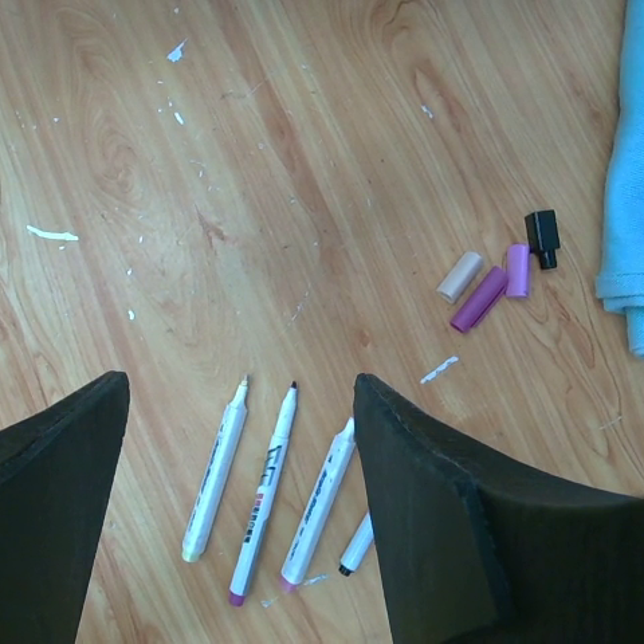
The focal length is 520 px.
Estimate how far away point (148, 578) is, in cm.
30.9
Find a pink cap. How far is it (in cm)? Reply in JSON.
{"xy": [517, 254], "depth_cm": 30.0}
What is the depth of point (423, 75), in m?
0.318
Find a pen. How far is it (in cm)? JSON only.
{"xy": [279, 443], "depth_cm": 30.2}
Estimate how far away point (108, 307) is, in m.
0.319
